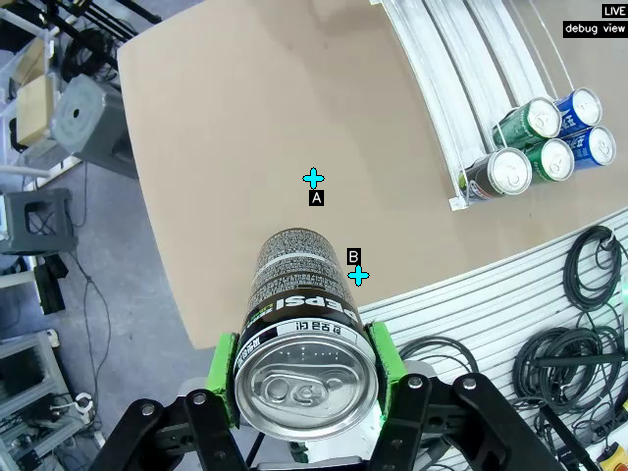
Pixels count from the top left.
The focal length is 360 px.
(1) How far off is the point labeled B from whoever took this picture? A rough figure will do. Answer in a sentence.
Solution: The depth is 53 cm.
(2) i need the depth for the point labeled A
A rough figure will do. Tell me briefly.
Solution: About 53 cm from the camera.
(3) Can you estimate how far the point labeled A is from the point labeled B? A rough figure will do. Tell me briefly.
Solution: Close to 16 cm.
